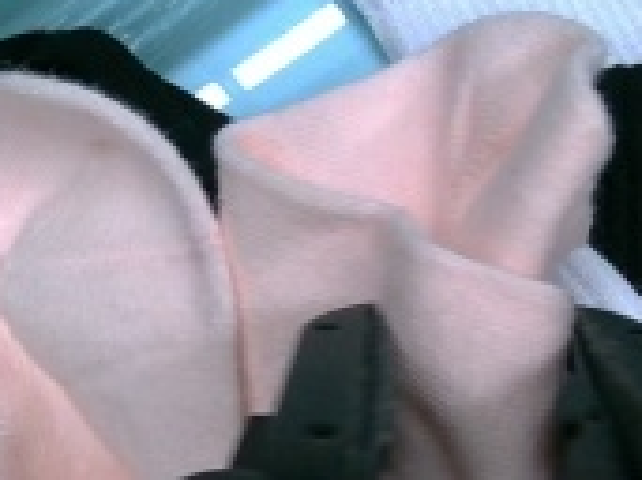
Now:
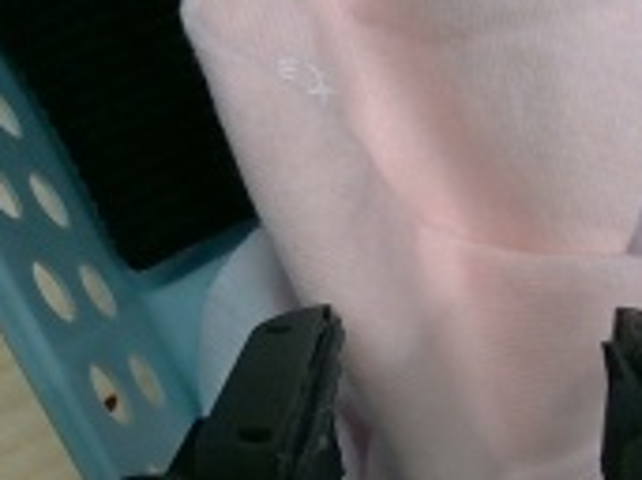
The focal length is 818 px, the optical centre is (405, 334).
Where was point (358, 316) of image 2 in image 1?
out of view
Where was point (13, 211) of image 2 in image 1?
out of view
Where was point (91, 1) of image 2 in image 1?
out of view
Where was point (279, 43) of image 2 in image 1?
out of view
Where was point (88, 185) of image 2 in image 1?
out of view
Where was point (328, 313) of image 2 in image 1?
on the gripper
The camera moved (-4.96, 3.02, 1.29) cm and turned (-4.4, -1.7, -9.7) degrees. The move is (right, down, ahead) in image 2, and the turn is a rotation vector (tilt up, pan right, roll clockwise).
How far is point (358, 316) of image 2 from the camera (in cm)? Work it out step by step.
In image 1: out of view, so can't triangulate
Depth ~ 11.1 cm
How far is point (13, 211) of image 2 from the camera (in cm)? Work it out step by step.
In image 1: out of view, so can't triangulate
Depth ~ 10.5 cm
